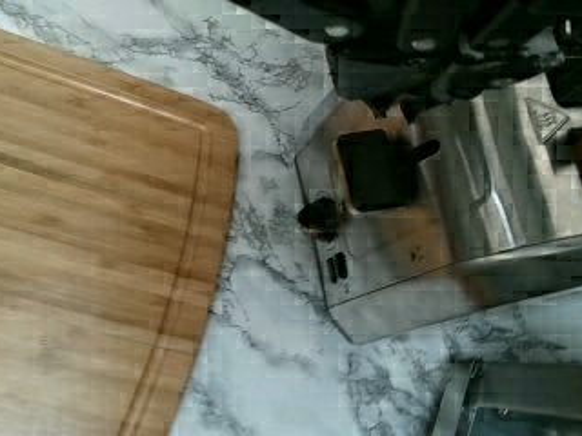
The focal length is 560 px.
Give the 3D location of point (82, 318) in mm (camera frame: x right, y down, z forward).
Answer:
(-122, 59, 333)

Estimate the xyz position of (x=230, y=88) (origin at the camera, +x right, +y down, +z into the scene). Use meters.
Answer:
(-0.046, -0.099, 0.424)

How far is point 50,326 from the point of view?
327 millimetres

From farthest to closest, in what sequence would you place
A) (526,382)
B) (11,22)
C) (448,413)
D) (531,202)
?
(11,22) → (448,413) → (526,382) → (531,202)

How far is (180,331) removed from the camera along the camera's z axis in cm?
34.8

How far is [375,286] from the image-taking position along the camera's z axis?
306 mm

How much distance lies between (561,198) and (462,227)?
0.044 meters

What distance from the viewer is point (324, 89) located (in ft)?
1.475

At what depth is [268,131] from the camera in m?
0.423

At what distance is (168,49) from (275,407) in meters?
0.268

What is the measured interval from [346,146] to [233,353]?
178 mm

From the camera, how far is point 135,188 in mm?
363

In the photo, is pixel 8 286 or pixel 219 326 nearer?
pixel 8 286

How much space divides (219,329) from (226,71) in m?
0.194

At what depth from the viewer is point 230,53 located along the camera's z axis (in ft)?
1.421

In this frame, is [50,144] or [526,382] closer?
[526,382]

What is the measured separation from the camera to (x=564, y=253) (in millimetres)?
241

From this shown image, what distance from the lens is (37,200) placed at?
343 mm

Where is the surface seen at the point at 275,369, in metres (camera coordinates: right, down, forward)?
(-0.010, 0.101, 0.376)

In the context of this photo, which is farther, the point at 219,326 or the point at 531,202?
the point at 219,326

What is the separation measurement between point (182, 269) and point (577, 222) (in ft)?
0.745

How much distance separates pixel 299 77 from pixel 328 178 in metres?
0.128

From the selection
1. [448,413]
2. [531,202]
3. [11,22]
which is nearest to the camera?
[531,202]
